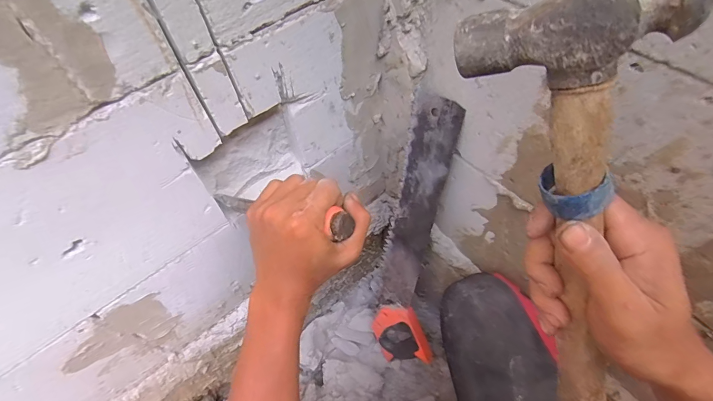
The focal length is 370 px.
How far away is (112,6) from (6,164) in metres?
0.136

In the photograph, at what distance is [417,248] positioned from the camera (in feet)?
1.904

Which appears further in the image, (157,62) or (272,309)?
(272,309)

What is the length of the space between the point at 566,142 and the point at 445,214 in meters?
0.391

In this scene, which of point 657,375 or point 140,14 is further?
point 140,14

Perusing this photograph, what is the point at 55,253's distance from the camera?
1.076 ft

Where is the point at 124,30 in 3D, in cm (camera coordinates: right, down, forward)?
(-16.5, -12.1, 26.1)

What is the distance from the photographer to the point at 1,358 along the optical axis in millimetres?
358

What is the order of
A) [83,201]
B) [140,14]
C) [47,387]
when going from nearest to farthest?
[140,14], [83,201], [47,387]

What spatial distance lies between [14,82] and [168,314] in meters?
0.338

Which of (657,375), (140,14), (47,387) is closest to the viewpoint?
(657,375)

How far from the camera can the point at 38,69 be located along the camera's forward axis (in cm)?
24.2

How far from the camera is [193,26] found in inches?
11.46

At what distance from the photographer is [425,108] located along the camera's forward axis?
453mm

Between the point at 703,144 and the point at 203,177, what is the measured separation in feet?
1.471

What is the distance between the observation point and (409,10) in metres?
0.386

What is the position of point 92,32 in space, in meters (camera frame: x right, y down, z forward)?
(-0.179, -0.114, 0.249)

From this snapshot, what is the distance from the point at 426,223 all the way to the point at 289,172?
0.699 feet

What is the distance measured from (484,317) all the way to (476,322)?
12 mm

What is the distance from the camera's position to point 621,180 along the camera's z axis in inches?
12.76

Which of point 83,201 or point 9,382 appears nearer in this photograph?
point 83,201

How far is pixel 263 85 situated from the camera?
1.210ft

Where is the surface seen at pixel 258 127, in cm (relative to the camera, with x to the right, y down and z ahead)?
(-11.4, -8.5, 43.0)
